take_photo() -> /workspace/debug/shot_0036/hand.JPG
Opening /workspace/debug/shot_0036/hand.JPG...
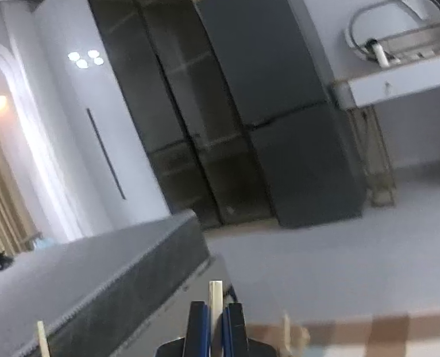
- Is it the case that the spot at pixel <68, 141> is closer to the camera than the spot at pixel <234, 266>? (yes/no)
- No
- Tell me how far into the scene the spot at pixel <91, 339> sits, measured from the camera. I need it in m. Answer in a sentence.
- The camera's distance to the spot at pixel <91, 339> comes out to 0.80 metres.
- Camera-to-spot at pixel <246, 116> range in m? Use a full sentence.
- The distance from the camera to the spot at pixel <246, 116> is 1.89 metres.
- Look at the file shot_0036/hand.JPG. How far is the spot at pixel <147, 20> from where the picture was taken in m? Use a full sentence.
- In camera coordinates, the spot at pixel <147, 20> has a depth of 2.09 metres.
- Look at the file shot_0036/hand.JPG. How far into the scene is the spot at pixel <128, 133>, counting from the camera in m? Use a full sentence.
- From the lens, the spot at pixel <128, 133> is about 2.46 metres away.
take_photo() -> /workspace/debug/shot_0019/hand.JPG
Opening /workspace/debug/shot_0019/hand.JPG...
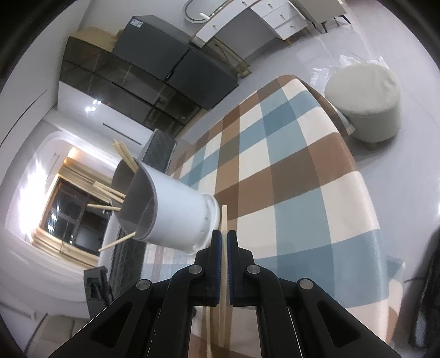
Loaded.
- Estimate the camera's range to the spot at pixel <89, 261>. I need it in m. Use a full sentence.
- From where the picture was taken, the spot at pixel <89, 261> is about 2.60 metres away.
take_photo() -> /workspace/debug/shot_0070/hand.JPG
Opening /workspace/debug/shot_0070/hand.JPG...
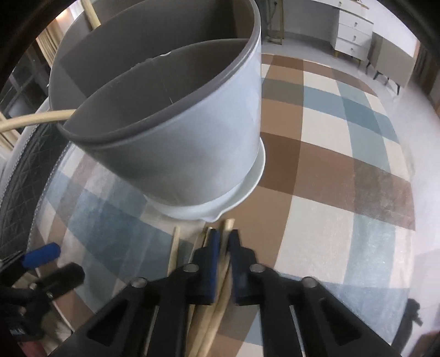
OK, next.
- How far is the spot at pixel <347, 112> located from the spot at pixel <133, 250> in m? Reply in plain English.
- Straight-line distance, the spot at pixel <347, 112> to the spot at pixel <133, 250>: 0.31 metres.
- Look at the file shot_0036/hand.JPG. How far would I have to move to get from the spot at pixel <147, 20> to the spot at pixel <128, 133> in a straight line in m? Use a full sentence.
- From the spot at pixel <147, 20> to the spot at pixel <128, 133> it is 0.81 metres.
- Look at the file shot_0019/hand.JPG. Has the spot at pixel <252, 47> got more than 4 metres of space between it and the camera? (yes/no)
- No
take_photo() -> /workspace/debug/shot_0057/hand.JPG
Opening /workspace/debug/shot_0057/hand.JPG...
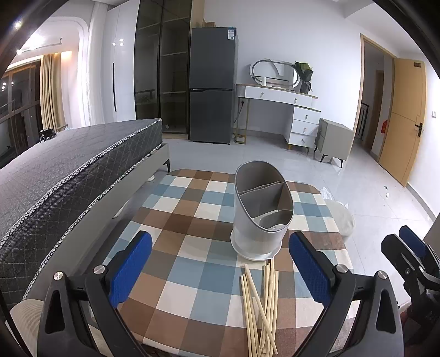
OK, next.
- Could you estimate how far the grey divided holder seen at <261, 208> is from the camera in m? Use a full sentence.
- From the lens, the grey divided holder seen at <261, 208> is about 0.32 metres away.
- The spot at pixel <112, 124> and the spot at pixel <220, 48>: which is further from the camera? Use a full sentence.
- Between the spot at pixel <112, 124> and the spot at pixel <220, 48>, the one lying at greater depth is the spot at pixel <220, 48>.
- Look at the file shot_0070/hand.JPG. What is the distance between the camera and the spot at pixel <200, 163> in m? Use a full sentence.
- The spot at pixel <200, 163> appears at a camera distance of 0.07 metres.
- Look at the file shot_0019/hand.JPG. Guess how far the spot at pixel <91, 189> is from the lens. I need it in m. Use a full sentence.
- The spot at pixel <91, 189> has a depth from the camera of 3.25 metres.
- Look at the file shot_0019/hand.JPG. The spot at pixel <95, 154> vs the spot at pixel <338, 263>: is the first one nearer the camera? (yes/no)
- No
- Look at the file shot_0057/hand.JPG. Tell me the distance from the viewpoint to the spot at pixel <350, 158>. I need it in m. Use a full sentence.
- Seen from the camera, the spot at pixel <350, 158> lies at a depth of 1.95 metres.
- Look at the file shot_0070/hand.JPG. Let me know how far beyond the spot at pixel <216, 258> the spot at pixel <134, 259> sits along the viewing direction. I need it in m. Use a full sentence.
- Behind the spot at pixel <216, 258>, at a greater camera distance, sits the spot at pixel <134, 259>, by 0.04 metres.
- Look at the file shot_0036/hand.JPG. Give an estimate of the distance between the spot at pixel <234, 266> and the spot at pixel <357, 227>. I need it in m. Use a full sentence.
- The real-world distance between the spot at pixel <234, 266> and the spot at pixel <357, 227> is approximately 0.67 metres.
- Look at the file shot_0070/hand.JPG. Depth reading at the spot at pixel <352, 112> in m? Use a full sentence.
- The camera is separated from the spot at pixel <352, 112> by 0.17 metres.
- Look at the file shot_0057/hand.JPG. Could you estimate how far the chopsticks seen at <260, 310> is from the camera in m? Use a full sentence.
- The camera is separated from the chopsticks seen at <260, 310> by 0.23 metres.
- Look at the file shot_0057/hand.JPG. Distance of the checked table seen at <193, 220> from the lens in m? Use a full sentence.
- The depth of the checked table seen at <193, 220> is 0.43 metres.
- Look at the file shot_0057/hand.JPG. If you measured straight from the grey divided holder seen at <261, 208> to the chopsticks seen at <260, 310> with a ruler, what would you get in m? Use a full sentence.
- A string stretched from the grey divided holder seen at <261, 208> to the chopsticks seen at <260, 310> would measure 0.20 metres.
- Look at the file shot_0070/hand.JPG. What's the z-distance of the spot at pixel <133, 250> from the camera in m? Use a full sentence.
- The estimated depth of the spot at pixel <133, 250> from the camera is 0.13 metres.
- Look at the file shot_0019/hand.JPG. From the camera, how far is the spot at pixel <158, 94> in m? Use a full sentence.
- The distance from the camera to the spot at pixel <158, 94> is 1.68 metres.
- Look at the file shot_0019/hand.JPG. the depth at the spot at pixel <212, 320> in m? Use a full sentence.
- Measured from the camera, the spot at pixel <212, 320> is 0.18 metres away.
